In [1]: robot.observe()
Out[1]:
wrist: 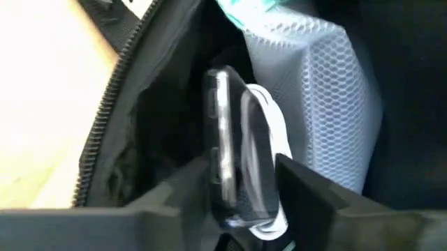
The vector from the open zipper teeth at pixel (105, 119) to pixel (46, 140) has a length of 38mm.
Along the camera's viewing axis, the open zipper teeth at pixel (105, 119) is 91mm out.
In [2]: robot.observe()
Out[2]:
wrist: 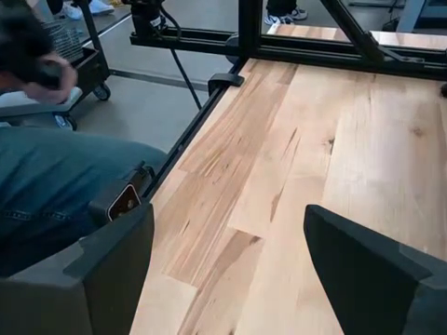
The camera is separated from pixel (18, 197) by 468mm.
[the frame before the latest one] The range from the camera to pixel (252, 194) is 97mm.
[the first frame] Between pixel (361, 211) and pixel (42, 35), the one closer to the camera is pixel (361, 211).
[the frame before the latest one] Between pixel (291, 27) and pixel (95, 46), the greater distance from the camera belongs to pixel (95, 46).
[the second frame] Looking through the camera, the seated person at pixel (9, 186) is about 472mm away.
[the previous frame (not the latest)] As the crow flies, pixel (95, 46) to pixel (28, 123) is 53mm.
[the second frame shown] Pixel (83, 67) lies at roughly 1484mm from the camera.
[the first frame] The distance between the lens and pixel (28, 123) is 101mm.
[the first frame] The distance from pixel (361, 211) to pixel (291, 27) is 78mm.
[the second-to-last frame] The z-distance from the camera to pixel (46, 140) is 104mm.
